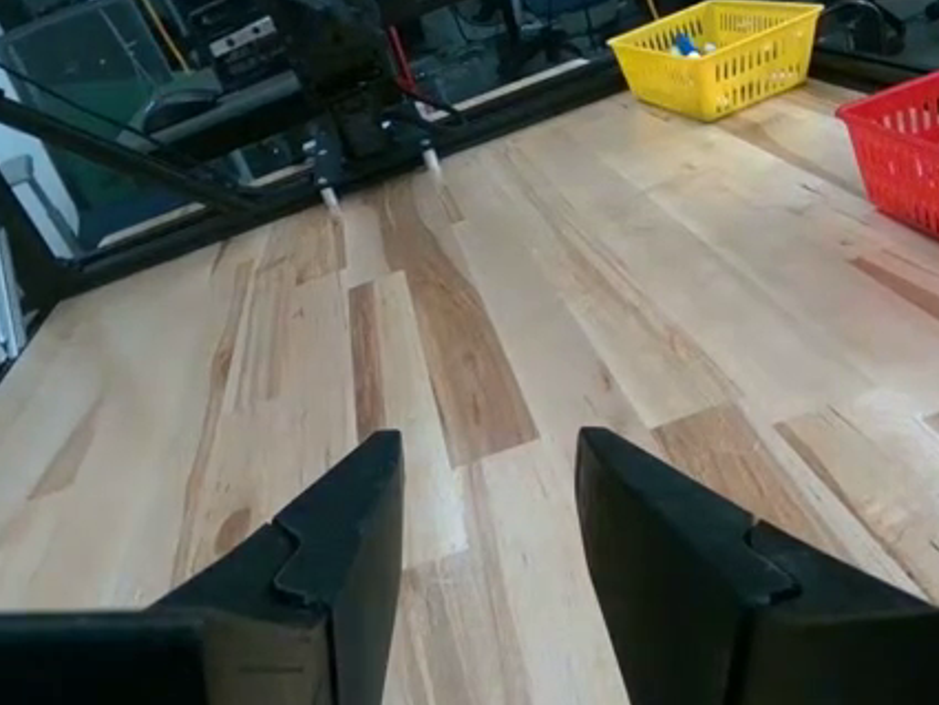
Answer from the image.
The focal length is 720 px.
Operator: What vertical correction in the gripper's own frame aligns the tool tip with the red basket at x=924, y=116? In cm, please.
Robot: 3.1 up
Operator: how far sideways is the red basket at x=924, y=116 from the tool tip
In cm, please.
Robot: 25.4 right
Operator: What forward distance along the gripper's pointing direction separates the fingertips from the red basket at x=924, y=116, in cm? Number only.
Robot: 30.1
